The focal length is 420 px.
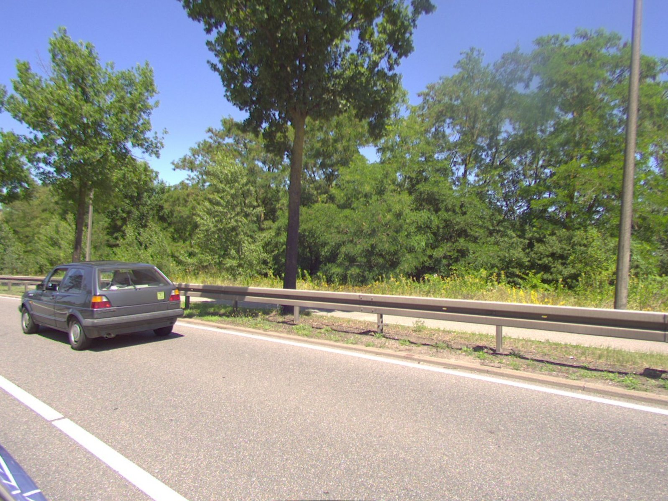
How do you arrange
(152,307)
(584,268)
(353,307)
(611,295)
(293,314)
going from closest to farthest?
(152,307), (353,307), (293,314), (611,295), (584,268)

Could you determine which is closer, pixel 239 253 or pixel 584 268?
pixel 584 268

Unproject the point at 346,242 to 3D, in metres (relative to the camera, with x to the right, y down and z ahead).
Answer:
(0.55, -0.33, 17.97)

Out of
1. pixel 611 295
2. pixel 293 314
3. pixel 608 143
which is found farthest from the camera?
pixel 608 143

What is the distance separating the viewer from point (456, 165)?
83.2ft

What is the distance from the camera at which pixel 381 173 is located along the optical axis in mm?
21387

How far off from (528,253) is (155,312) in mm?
15114

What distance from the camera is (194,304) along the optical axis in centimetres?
629

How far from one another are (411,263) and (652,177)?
33.3 ft

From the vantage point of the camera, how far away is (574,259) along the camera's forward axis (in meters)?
14.1

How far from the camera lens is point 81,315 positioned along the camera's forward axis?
6.26 m

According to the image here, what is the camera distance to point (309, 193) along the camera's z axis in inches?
1097

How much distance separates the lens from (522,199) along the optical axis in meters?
21.1

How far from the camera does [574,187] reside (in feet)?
52.9

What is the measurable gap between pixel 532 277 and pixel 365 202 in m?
7.71

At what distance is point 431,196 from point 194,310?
15457 mm

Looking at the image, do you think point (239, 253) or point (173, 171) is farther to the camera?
point (173, 171)

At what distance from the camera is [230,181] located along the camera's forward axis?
72.8 feet

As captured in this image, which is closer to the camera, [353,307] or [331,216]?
[353,307]

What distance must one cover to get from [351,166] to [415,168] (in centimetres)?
332

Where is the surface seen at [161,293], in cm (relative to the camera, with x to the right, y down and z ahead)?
(-251, 61, 603)

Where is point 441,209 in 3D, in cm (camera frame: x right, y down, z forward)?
(551, -204, 2152)

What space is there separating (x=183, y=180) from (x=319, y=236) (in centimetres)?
1767
